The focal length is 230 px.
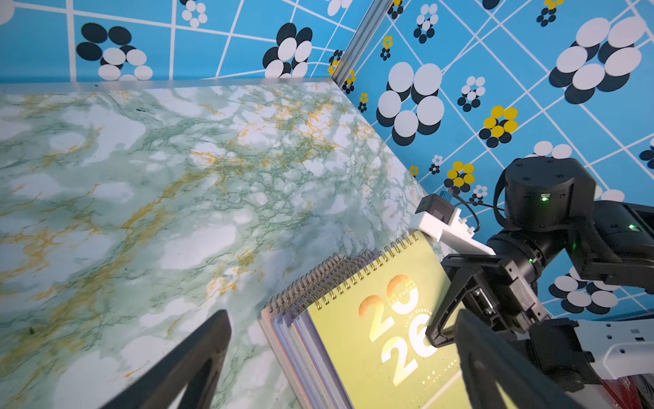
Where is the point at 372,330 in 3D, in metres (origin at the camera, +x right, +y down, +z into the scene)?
(0.035, 0.129, 0.228)

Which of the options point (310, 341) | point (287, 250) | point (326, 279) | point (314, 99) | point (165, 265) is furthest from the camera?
point (314, 99)

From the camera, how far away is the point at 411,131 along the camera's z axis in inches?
29.29

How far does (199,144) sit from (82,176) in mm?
133

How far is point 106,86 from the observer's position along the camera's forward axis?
1.058 ft

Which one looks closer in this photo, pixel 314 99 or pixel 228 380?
pixel 228 380

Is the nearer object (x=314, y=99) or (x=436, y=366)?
(x=436, y=366)

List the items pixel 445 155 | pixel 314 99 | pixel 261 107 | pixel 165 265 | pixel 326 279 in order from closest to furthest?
pixel 165 265 < pixel 326 279 < pixel 261 107 < pixel 314 99 < pixel 445 155

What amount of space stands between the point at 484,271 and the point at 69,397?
1.230 feet

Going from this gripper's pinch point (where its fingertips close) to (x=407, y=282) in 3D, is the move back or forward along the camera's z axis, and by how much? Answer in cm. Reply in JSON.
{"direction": "forward", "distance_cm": 15.1}

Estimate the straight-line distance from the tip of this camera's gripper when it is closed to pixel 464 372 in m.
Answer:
0.051

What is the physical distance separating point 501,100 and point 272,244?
2.133 ft

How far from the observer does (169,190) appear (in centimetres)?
29.3

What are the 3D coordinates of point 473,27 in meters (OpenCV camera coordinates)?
(0.342, -0.389, 0.577)

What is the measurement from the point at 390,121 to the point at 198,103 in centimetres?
57.1

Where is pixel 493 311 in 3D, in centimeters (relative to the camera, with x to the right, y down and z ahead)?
(16.1, 11.6, 23.6)

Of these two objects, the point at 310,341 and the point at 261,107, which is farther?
the point at 261,107

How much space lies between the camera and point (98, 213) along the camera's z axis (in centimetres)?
24.2

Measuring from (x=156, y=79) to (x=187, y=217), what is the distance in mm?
262

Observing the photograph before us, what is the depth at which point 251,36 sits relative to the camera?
1.517 ft

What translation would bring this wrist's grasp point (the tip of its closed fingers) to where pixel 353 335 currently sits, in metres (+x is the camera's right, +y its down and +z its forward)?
(0.015, 0.081, 0.128)

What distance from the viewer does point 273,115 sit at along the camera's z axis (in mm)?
486

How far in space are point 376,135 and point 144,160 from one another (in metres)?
0.568

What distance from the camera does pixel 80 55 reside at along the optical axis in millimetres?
302

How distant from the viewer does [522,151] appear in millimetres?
601

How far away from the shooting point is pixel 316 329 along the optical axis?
0.220 metres

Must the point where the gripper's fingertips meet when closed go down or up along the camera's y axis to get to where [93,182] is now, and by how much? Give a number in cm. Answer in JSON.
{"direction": "up", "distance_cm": 6.0}
